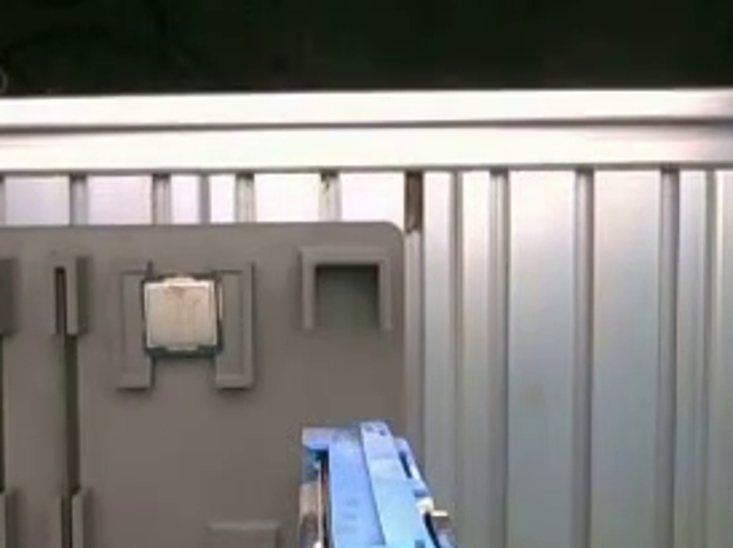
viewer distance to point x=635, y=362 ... 51.1cm
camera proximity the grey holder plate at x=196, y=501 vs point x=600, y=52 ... The grey holder plate at x=196, y=501
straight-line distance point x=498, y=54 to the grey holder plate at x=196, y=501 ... 95.8cm
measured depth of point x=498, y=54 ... 134.0cm
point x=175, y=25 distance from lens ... 131.8cm
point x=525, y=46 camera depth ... 134.2cm
